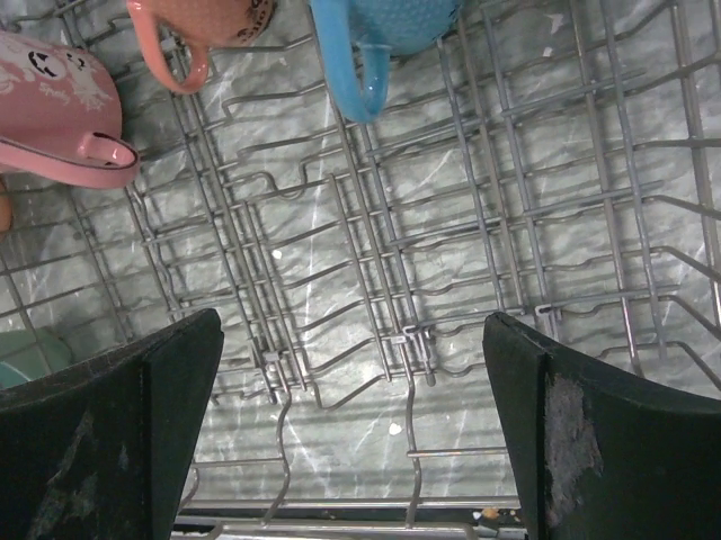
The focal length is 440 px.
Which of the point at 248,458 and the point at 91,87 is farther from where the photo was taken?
the point at 248,458

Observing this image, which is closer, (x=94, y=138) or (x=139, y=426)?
(x=139, y=426)

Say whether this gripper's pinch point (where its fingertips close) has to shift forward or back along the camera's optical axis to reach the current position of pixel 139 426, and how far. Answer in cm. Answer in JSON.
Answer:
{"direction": "back", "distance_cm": 5.3}

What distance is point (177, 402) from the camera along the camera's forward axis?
4.53 inches

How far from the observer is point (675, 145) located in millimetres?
240

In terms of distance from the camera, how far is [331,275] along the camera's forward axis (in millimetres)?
318

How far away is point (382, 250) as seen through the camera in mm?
303

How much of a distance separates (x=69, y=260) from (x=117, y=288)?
0.054 metres

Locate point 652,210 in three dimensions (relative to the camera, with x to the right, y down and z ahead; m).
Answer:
(0.162, -0.032, 0.251)

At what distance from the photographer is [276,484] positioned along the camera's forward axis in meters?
0.388

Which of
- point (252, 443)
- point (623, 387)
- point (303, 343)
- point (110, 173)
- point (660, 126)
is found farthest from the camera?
point (252, 443)

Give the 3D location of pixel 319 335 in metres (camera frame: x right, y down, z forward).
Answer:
(-0.037, 0.052, 0.335)

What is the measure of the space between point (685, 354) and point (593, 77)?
17.4cm

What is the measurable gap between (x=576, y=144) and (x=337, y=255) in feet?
0.545

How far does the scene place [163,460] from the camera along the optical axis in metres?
0.107

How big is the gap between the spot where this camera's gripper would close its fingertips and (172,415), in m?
0.064

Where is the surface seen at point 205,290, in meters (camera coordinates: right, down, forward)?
(-0.130, 0.019, 0.353)

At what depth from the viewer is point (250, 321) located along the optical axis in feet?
1.139

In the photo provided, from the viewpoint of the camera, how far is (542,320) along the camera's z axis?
0.915ft

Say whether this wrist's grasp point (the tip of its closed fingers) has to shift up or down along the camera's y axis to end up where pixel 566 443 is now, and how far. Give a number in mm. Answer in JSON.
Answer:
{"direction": "down", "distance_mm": 18}

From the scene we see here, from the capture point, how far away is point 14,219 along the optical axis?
39.1cm

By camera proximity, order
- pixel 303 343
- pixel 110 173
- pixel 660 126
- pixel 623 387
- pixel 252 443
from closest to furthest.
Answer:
pixel 623 387
pixel 660 126
pixel 110 173
pixel 303 343
pixel 252 443

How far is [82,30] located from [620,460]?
409 mm

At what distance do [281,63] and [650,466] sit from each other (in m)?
0.295

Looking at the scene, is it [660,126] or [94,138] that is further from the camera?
[94,138]

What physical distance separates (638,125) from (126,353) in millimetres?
267

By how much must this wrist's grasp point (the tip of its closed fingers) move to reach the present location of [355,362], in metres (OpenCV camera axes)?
(-0.007, 0.055, 0.183)
